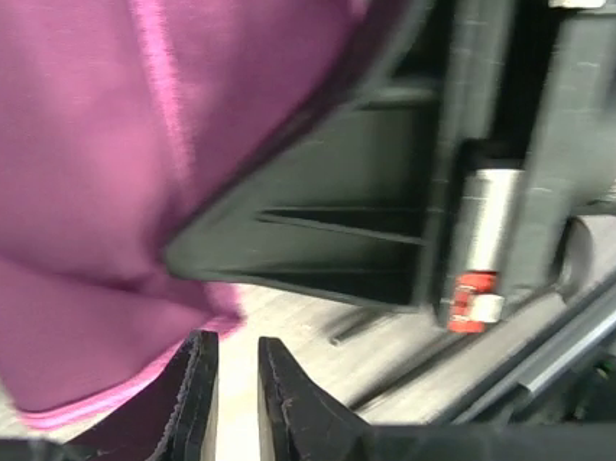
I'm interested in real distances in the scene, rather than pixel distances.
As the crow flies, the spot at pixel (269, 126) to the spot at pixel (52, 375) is 10.7 cm.
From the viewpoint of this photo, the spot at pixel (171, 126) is 17.4 cm away.
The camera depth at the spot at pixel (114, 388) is 16.7 cm.
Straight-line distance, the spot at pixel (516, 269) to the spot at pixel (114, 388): 11.9 cm.
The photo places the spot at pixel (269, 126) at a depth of 19.9 cm.
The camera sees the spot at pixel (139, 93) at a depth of 16.6 cm.
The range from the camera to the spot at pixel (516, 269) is 14.5 cm.
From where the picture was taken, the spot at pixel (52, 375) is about 15.6 cm away.
